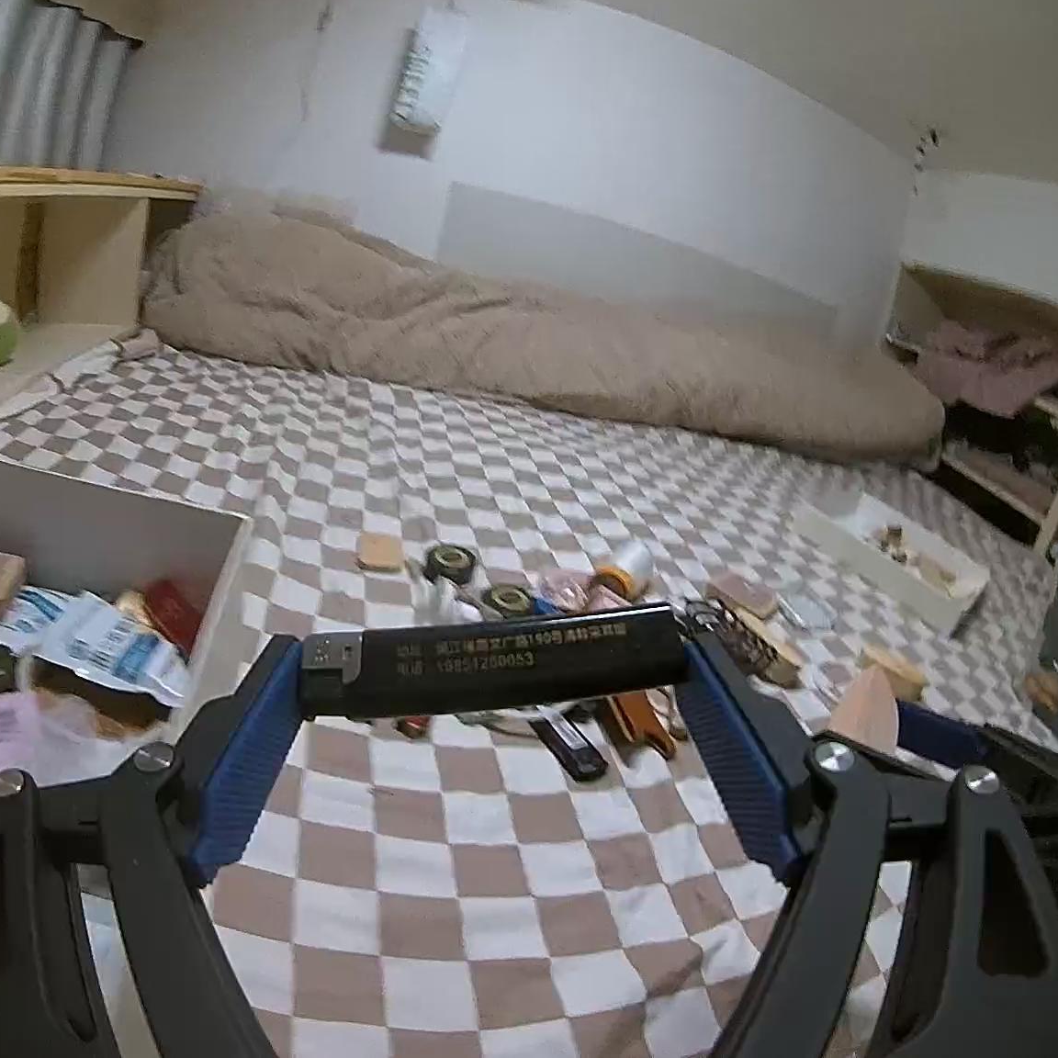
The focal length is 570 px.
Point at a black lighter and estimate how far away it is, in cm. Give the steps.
Position in the image: (489, 661)
Endpoints: (487, 622), (495, 710)
Apparent span = √((495 − 487)² + (710 − 622)²) = 88 px
Real span ≈ 1.8 cm
Depth = focal length × real span ÷ apparent span = 570 × 1.8 ÷ 88 = 11.7 cm
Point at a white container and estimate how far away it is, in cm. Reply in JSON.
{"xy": [81, 508], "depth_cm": 27.8}
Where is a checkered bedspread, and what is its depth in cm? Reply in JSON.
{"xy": [494, 875], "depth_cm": 24.7}
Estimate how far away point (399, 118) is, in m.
0.99
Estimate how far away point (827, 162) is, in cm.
119.7
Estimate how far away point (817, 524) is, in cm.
73.7
